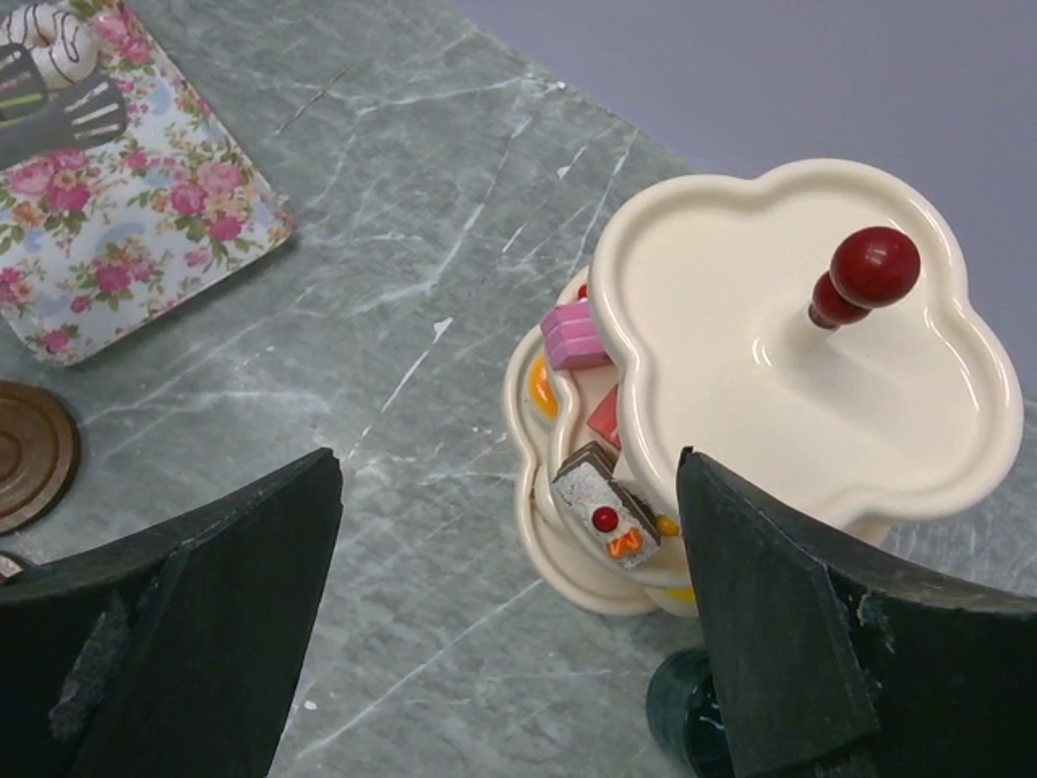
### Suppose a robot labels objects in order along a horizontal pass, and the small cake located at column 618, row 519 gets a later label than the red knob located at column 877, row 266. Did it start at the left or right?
Right

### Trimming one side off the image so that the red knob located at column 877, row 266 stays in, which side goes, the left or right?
Left

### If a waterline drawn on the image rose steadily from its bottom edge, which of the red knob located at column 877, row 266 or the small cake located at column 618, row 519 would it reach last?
The red knob

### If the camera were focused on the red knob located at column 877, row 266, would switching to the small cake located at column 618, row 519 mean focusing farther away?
Yes

